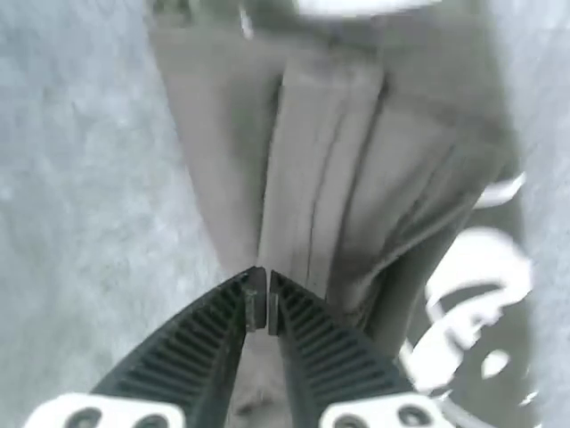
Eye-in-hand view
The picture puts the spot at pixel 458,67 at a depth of 14.2 cm.
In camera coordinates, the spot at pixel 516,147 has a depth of 15.5 cm.
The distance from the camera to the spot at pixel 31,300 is 16.9 cm.
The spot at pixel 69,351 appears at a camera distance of 17.9 cm.
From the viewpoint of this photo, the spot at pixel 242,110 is 13.6 cm away.
